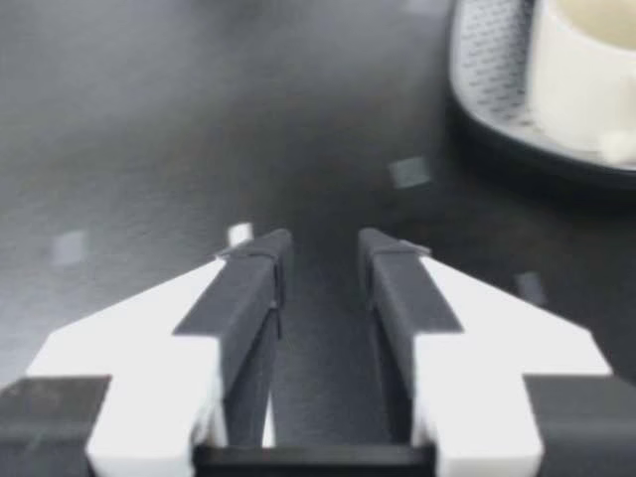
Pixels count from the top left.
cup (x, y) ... x=587, y=79
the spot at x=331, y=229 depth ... 376 millimeters.
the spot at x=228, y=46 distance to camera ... 449 millimeters.
